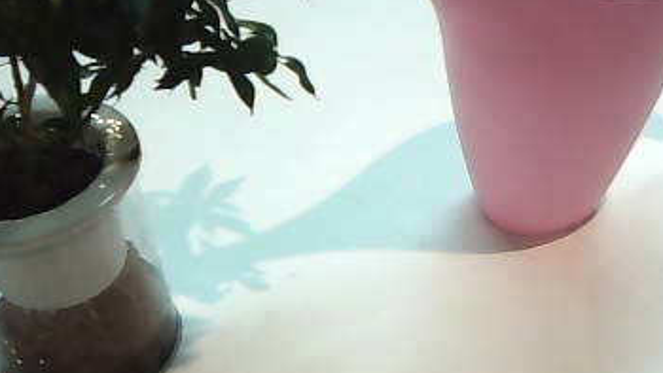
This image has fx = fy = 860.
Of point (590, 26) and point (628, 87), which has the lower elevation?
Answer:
point (628, 87)
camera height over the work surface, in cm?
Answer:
40 cm
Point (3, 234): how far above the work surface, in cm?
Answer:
14 cm
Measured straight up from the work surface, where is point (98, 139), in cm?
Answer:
13 cm
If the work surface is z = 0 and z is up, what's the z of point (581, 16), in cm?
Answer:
18 cm
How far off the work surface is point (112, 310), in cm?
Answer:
6 cm
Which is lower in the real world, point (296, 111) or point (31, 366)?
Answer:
point (296, 111)
